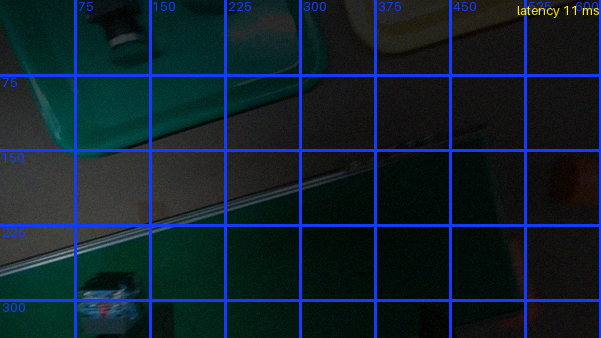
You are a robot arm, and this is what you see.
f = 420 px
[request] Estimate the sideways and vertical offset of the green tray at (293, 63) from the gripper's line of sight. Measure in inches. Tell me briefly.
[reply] About 0.7 in to the left and 4.8 in up.
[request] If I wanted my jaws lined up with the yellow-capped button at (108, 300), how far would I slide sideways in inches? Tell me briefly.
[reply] My estimate is 6.3 in to the left.
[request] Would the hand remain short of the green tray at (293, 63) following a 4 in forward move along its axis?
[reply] yes
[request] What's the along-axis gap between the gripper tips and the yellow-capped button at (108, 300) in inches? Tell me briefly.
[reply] Looks like 6.2 in.
